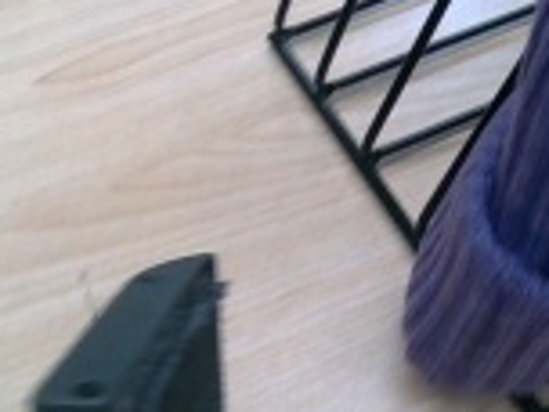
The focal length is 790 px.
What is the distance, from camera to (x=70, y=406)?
0.070 meters

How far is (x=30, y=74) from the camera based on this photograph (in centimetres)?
27.9

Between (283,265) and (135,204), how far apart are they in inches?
1.98

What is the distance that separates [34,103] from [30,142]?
0.017 meters

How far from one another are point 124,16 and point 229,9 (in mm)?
37

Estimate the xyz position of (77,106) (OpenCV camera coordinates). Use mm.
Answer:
(-63, -32, 268)

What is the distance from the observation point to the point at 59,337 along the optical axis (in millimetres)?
219

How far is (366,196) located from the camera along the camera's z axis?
9.26 inches

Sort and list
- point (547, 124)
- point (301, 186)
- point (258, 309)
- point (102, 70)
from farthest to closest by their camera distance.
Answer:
point (102, 70) → point (301, 186) → point (258, 309) → point (547, 124)

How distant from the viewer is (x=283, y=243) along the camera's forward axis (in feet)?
0.750

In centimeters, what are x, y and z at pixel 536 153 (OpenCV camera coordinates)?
(5.2, -1.0, 15.1)

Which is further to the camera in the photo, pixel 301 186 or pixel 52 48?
pixel 52 48

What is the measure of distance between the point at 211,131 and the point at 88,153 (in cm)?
3.9

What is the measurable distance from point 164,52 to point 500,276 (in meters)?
0.160

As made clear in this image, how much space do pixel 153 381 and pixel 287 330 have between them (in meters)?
0.138

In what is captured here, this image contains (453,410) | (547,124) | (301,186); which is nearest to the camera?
(547,124)

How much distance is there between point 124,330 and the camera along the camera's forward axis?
8.3cm

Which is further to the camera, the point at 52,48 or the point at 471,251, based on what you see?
the point at 52,48

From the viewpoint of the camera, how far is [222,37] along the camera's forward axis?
0.281m

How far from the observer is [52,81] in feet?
0.905

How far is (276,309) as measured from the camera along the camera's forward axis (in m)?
0.217

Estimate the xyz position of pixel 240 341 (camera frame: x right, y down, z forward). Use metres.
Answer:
(-0.009, 0.037, 0.213)

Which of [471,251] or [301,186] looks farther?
[301,186]
